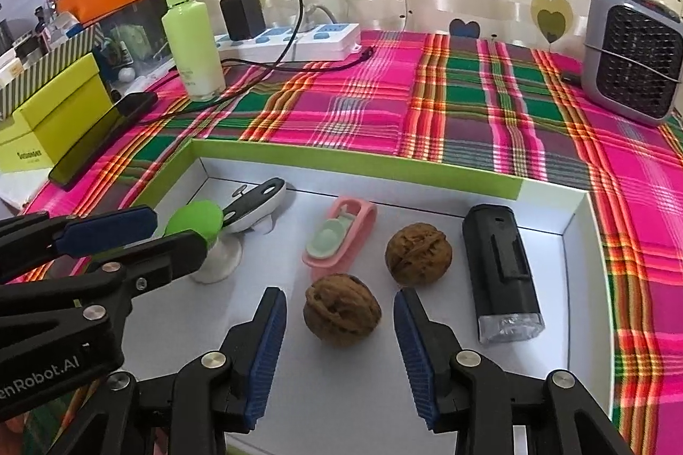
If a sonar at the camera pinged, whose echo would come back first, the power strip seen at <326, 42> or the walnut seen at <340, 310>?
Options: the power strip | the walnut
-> the walnut
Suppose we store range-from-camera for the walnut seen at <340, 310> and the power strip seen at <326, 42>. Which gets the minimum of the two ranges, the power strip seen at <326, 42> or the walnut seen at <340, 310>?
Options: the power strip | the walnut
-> the walnut
